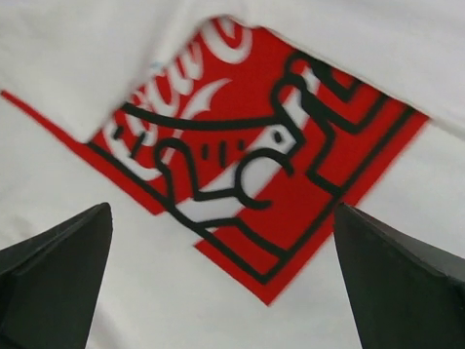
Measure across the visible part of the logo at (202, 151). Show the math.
Real size ≈ 15.0 cm
Opposite edges: (153, 213), (289, 44)
Apparent size = √((289 - 153)² + (213 - 44)²) = 217 px
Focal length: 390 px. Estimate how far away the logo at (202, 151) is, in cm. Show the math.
Distance = focal length × real size / apparent size = 390 × 15.0 / 217 = 27.0 cm
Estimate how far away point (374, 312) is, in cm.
10.9
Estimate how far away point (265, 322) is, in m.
0.273
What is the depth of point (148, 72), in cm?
26.6
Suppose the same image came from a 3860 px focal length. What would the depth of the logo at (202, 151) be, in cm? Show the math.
Distance = focal length × real size / apparent size = 3860 × 15.0 / 217 = 266.8 cm
